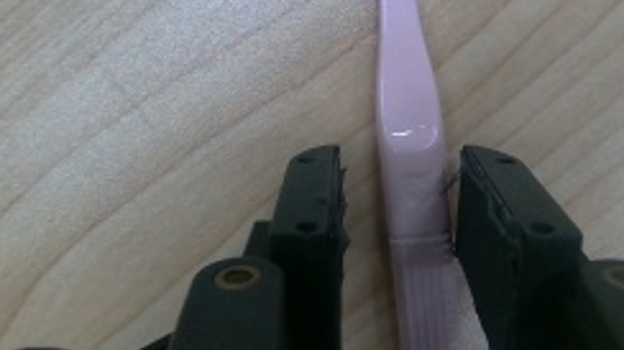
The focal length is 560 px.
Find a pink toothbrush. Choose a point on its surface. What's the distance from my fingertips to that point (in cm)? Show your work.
Where the fingertips would meet: pixel (415, 211), depth ~ 11.2 cm
Pink toothbrush: pixel (407, 88), depth ~ 10.5 cm
Ahead = object depth - fingertip depth = 10.5 - 11.2 = -0.7 cm
Right of the fingertips ~ -0.2 cm
Down from the fingertips ~ -2.4 cm
Distance = sqrt(ahead**2 + right**2 + down**2) = sqrt((-0.7)**2 + (-0.2)**2 + (-2.4)**2) = 2.5 cm
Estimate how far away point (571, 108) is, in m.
0.111
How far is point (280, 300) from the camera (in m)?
0.069
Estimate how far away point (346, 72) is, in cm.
10.7
